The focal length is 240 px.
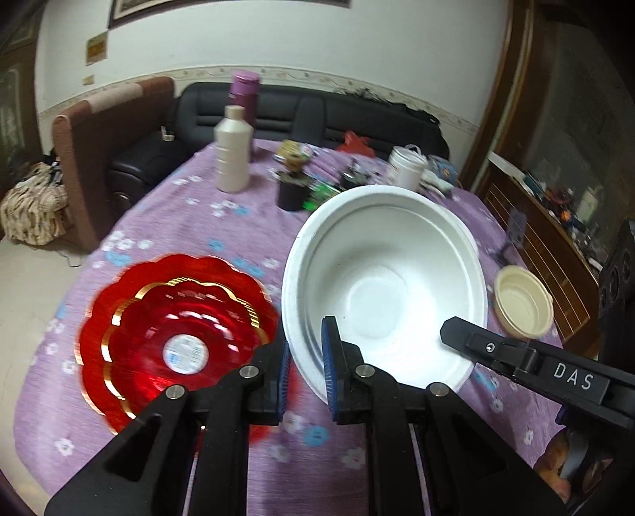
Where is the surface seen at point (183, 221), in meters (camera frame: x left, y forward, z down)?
(0.188, 0.341, -0.059)

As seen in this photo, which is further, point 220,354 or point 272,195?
point 272,195

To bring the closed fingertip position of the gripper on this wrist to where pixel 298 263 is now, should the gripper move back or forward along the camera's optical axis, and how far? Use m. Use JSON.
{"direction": "back", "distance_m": 0.023}

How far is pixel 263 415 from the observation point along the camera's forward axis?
0.215 ft

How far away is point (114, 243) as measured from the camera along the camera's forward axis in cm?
27.6

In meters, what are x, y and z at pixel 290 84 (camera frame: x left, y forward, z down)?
(0.103, 1.321, -1.161)

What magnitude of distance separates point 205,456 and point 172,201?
1.361ft

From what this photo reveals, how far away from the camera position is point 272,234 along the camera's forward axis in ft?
1.180

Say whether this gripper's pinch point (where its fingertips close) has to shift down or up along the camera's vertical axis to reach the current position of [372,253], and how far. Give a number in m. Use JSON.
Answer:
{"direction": "up", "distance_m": 0.039}

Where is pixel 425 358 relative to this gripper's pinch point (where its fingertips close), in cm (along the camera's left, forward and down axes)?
(-7.6, 0.2, 2.7)

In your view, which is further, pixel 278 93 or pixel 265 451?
pixel 278 93

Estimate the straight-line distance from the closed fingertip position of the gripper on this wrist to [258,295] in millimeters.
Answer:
114

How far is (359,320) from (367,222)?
0.061 meters

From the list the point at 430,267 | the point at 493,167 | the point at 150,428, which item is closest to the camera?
the point at 150,428

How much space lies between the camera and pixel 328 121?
4.186 feet

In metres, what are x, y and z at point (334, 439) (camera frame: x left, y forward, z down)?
(-0.026, 0.178, 0.163)

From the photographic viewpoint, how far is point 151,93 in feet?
3.378

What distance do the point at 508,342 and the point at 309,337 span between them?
103 millimetres

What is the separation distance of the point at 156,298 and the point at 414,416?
25.2cm

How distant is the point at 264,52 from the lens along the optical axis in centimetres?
116.4

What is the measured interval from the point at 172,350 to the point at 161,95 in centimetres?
171.5

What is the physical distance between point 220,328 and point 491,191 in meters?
1.554

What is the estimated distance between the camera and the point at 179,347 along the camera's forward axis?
207 millimetres

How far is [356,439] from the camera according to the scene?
0.179m

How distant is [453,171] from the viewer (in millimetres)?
1086

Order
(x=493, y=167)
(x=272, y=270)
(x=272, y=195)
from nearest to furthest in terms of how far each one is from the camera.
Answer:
(x=272, y=270)
(x=272, y=195)
(x=493, y=167)
